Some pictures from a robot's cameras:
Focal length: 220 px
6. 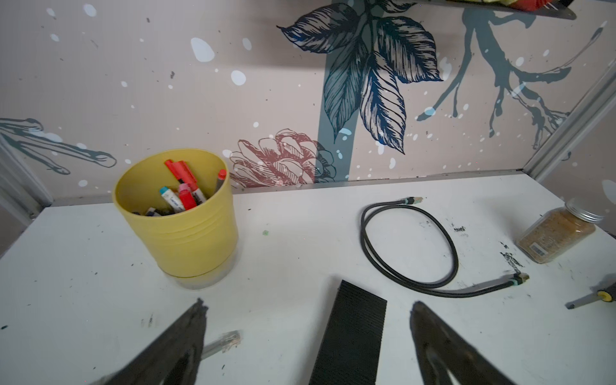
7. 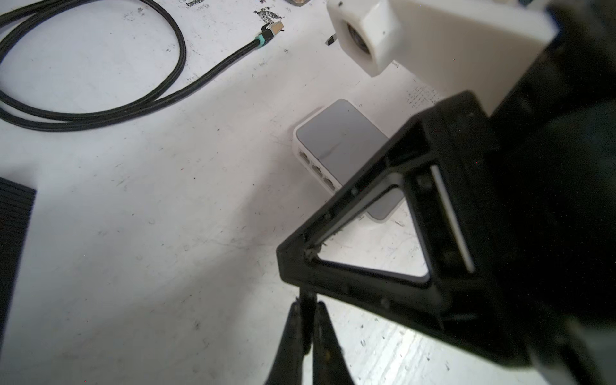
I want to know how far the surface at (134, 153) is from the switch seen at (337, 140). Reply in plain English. 0.173 m
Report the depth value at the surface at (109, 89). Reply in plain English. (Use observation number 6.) 0.342 m, roughly.
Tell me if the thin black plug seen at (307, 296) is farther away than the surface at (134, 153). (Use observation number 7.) No
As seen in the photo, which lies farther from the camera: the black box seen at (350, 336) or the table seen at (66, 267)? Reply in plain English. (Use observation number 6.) The table, I'd say.
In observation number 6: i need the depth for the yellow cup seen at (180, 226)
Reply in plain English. Looks like 0.217 m.
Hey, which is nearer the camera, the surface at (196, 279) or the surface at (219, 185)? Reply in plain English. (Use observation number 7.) The surface at (196, 279) is the nearer one.
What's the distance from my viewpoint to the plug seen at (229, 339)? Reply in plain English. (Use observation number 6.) Approximately 0.272 m.
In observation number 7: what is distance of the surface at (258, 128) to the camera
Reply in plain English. About 0.207 m from the camera.
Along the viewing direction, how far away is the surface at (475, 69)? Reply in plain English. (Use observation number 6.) Estimated at 0.438 m.
